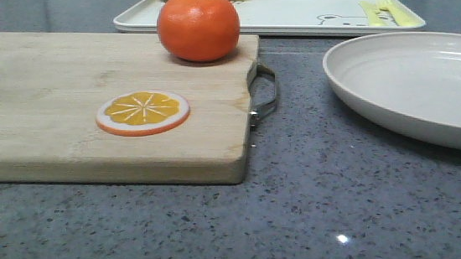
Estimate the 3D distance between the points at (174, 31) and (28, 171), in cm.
15.4
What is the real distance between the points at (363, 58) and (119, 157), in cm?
24.2
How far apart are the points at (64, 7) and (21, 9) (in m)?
0.07
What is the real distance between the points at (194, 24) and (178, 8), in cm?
2.1
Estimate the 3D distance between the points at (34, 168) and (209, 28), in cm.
16.5
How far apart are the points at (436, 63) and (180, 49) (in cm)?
23.4
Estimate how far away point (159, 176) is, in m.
0.22
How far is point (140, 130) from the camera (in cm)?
23.9
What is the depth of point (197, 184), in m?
0.22
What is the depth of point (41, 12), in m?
0.76
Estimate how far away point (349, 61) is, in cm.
36.9
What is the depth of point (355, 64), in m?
0.37
